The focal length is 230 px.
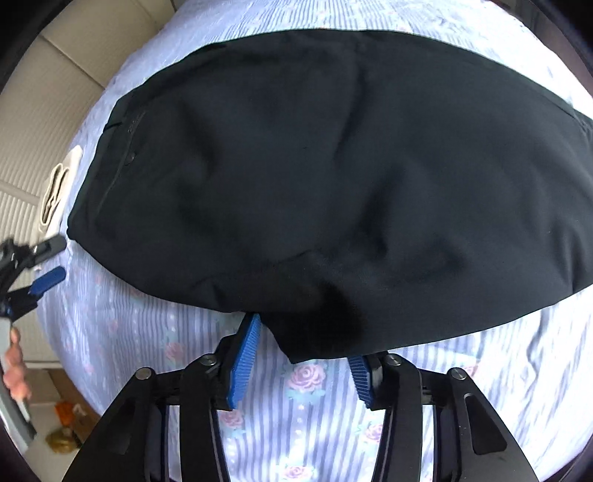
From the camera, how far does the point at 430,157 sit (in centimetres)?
10.7

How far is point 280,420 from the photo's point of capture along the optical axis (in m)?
0.114

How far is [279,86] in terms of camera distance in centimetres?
13.6

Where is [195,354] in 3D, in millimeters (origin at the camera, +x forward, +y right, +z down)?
(134, -72, 70)

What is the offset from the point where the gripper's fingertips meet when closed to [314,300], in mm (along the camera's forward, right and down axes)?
(-22, 6, -14)

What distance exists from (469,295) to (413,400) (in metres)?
0.066

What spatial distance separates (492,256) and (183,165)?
0.670 feet

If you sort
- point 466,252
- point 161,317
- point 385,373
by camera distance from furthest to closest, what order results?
1. point 161,317
2. point 466,252
3. point 385,373

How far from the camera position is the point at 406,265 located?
100 millimetres

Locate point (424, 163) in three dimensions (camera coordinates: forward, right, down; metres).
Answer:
(0.107, 0.071, -0.050)

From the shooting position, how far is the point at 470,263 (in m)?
0.092

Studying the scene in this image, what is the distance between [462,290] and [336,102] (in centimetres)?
13.4

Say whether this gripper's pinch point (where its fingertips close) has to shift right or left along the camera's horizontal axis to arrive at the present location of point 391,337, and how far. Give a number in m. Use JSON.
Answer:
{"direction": "right", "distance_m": 0.040}

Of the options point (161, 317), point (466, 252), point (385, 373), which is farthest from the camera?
point (161, 317)

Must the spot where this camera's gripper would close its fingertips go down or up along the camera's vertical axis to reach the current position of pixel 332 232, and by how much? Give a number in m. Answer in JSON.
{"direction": "up", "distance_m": 0.047}

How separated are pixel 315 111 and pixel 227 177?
0.228 ft

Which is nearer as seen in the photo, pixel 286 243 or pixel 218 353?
pixel 218 353

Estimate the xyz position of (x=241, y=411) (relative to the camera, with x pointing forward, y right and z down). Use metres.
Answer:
(0.120, -0.039, 0.105)

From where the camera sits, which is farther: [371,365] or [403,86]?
[403,86]

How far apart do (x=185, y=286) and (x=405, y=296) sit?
122mm

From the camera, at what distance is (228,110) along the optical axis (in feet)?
0.450

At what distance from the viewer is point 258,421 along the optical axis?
11.6cm

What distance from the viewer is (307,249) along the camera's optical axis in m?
0.113

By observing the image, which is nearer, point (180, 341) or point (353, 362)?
point (353, 362)

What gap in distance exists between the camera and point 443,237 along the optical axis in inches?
3.85

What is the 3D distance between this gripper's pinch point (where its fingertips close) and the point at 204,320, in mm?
65

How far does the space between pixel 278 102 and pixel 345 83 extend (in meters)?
0.050
